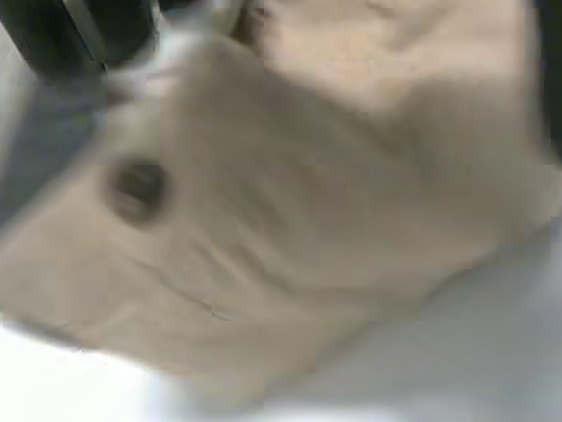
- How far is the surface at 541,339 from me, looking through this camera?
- Around 12.1 in
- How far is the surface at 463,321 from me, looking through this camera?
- Around 13.1 in
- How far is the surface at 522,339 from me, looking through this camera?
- Around 12.3 in
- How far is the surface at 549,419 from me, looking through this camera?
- Around 11.3 in
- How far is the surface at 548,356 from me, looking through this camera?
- Around 11.8 in
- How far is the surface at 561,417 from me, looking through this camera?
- Around 11.2 in
